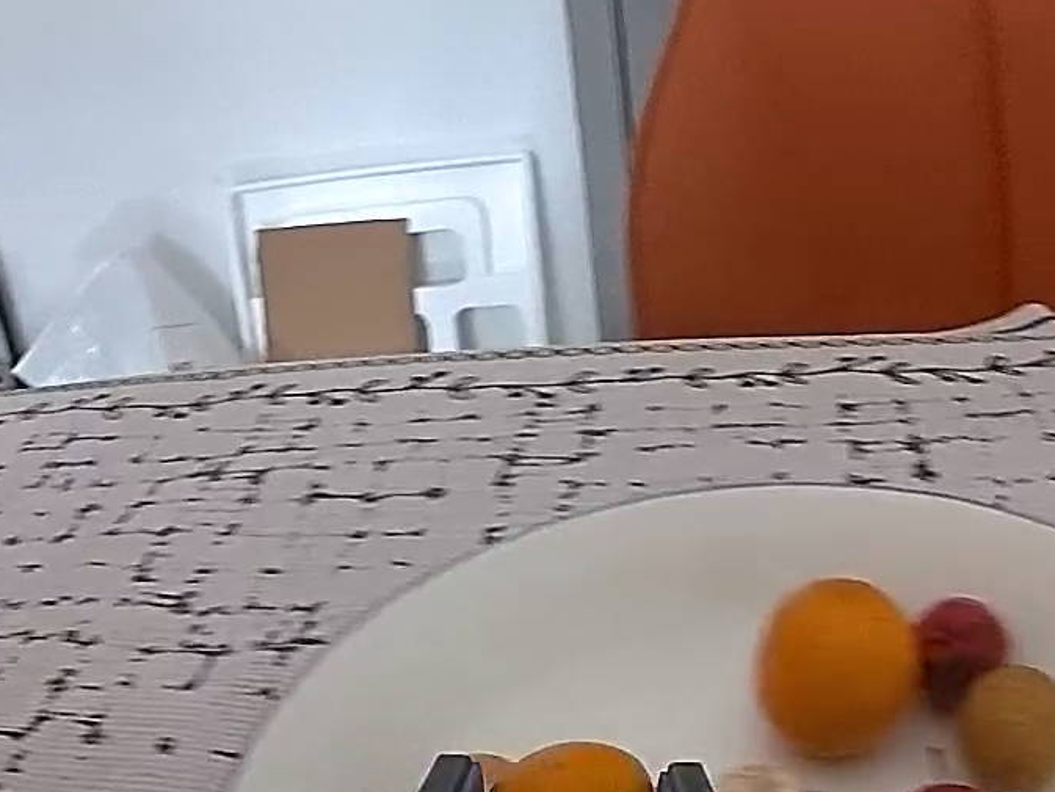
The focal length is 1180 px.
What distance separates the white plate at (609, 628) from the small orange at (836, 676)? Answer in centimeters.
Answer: 6.1
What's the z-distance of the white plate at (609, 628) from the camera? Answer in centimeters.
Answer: 27.4
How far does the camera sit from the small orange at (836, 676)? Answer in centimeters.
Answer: 23.5
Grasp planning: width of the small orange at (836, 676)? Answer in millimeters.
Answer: 36
